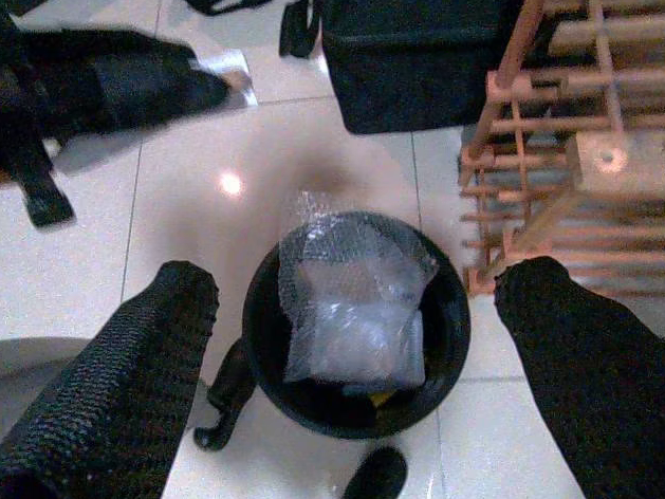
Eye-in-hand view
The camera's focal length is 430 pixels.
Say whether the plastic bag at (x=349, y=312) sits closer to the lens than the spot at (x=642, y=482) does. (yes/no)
No

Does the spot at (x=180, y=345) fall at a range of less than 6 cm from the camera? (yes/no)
No

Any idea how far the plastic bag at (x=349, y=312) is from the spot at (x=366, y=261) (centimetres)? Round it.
I'd say 7 cm.

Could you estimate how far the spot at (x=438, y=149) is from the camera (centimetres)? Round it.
Around 73 cm.

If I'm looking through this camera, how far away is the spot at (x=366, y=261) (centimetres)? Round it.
About 53 cm from the camera.

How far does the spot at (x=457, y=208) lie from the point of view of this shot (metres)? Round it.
Estimated at 0.70 m.

